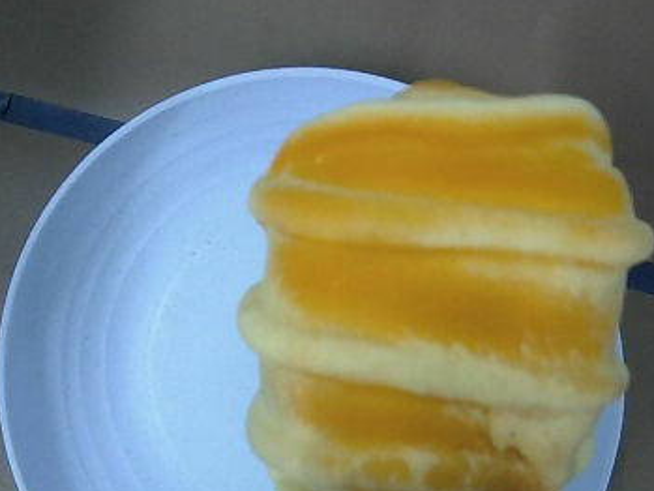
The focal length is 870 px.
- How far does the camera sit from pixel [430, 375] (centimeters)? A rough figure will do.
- About 15 cm.
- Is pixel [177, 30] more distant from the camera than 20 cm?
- Yes.
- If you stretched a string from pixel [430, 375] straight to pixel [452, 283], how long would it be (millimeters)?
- About 17 mm.
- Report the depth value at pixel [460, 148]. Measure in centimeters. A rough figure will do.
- About 17 cm.
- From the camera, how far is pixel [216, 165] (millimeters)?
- About 294 mm.
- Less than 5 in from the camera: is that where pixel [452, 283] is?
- No.
